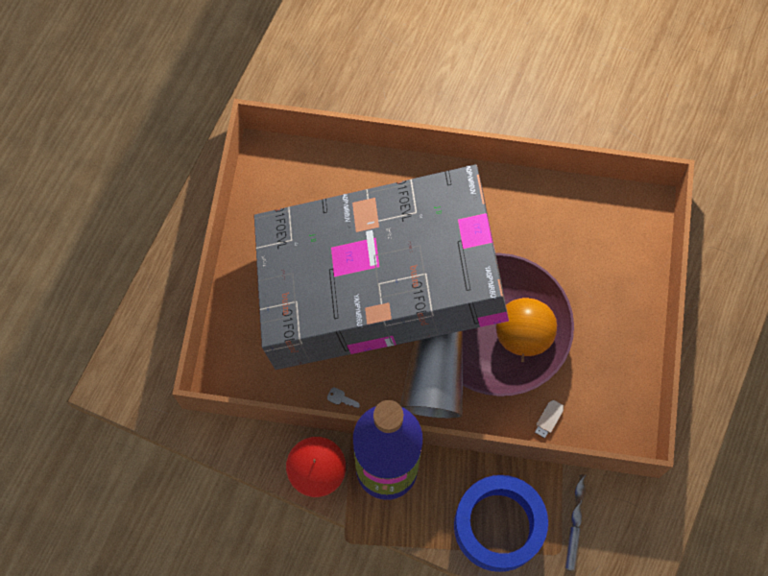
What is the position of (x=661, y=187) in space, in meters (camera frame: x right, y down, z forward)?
(0.372, -0.134, 1.610)

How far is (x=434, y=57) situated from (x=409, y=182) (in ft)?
0.90

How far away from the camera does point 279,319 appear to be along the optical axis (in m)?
1.42

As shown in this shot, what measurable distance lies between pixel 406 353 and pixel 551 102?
1.352ft

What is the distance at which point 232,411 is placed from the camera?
1.49m

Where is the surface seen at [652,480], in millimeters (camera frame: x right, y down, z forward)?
(331, 238, 1486)

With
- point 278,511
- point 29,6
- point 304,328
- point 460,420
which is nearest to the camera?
point 304,328

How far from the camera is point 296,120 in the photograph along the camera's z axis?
1590mm

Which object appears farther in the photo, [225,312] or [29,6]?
[29,6]

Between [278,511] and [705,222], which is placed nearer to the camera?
[705,222]

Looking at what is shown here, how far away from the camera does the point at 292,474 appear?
143.4 cm

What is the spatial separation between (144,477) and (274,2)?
103.3cm

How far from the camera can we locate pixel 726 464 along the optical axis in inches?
88.15

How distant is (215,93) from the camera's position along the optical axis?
2485mm

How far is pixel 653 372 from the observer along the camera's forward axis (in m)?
1.53

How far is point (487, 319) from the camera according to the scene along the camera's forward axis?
1403 mm

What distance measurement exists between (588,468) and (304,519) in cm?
84.1
